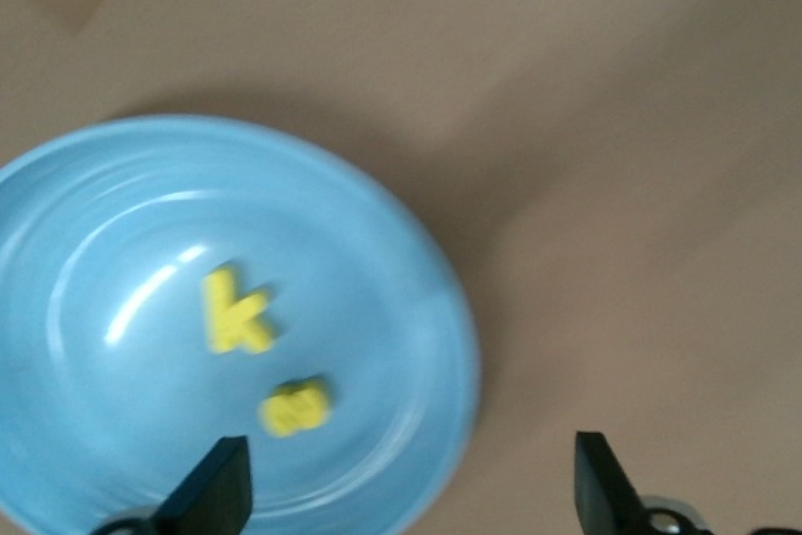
How far is the blue plate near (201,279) laterally from where the fingertips are? Reply in plain English.
=> Roughly 8 cm left.
